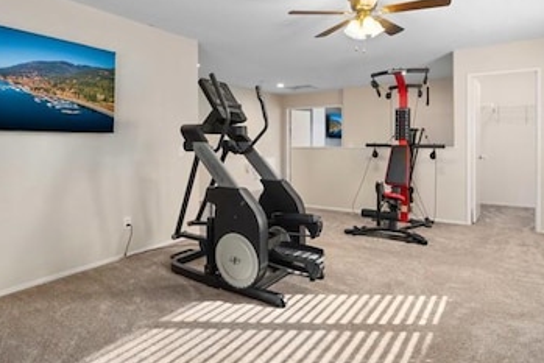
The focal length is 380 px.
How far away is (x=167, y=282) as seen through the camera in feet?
10.4

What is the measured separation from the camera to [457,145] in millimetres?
5280

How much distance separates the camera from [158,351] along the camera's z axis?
83.8 inches

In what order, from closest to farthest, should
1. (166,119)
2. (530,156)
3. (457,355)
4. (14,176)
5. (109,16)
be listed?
(457,355), (14,176), (109,16), (166,119), (530,156)

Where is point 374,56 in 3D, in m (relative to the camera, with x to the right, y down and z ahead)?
(1.44, -1.78, 5.37)

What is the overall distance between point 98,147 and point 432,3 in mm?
2985

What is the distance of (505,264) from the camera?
3.67m

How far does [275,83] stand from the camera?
7.44m

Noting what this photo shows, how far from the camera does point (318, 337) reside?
2.32 m

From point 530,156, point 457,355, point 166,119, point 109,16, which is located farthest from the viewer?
point 530,156

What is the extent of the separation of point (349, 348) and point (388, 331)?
0.34 metres

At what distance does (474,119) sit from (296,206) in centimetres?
324

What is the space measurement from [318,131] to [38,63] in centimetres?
812

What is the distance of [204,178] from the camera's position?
6581mm

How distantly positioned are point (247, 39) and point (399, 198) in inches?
105

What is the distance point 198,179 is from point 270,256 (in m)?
3.47

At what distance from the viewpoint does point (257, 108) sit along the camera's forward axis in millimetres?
8622

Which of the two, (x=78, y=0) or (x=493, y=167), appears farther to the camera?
(x=493, y=167)

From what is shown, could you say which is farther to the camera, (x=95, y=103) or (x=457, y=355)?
(x=95, y=103)

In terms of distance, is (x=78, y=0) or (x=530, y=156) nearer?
(x=78, y=0)

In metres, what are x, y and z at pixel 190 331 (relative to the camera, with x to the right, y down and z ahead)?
(-0.50, 0.89, 2.36)

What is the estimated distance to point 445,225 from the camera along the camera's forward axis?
537 cm

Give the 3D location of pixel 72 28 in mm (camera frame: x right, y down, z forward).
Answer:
(-1740, -1335, 3187)
